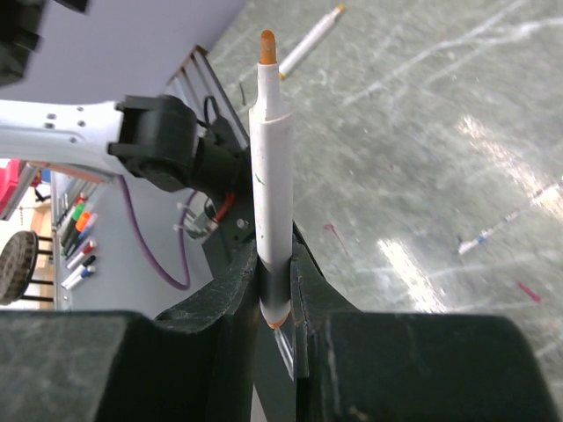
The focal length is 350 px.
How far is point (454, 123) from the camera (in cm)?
29.3
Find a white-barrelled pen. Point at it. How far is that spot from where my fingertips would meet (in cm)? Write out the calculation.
Where the fingertips would meet: pixel (275, 252), depth ≈ 14.9 cm
White-barrelled pen: pixel (270, 116), depth ≈ 9.3 cm
Ahead = object depth − fingertip depth = 9.3 − 14.9 = -5.6 cm
Right of the fingertips ≈ 0.1 cm
Down from the fingertips ≈ -4.3 cm
Distance = √(ahead² + right² + down²) = √((-5.6)² + 0.1² + (-4.3)²) = 7.1 cm
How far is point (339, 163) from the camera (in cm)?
35.8
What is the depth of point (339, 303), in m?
0.09
